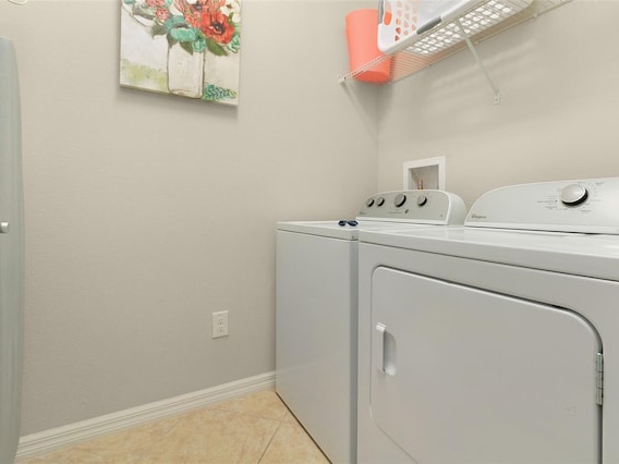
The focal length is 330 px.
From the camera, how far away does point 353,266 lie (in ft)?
3.41

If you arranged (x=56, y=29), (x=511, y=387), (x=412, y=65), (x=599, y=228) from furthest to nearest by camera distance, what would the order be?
(x=412, y=65) > (x=56, y=29) > (x=599, y=228) > (x=511, y=387)

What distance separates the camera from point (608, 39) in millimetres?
1056

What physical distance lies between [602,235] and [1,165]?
5.14 ft

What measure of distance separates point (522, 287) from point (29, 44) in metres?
1.61

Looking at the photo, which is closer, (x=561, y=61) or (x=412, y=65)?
(x=561, y=61)

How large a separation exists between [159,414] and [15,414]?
0.52m

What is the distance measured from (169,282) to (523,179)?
4.87 feet

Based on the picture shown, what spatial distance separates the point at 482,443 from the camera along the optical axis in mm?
649

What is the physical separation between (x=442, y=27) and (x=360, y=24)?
53cm

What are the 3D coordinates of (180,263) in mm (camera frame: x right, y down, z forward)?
(-555, 133, 1416)

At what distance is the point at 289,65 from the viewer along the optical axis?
5.40 ft

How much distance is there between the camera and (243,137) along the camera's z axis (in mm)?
1539

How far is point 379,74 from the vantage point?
1760mm

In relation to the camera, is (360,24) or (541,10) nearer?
(541,10)

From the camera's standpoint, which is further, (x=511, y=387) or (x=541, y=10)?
(x=541, y=10)

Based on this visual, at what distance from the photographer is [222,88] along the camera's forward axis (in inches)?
57.0

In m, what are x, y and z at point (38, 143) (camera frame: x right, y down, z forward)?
(-0.95, -0.31, 1.15)

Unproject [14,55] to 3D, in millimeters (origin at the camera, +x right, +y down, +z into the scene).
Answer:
(-868, -522, 967)

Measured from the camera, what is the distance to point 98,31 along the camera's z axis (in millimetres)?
1222

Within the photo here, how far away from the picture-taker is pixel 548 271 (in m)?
0.55

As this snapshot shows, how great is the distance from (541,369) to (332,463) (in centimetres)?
87

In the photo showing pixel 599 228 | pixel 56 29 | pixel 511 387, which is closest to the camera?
pixel 511 387
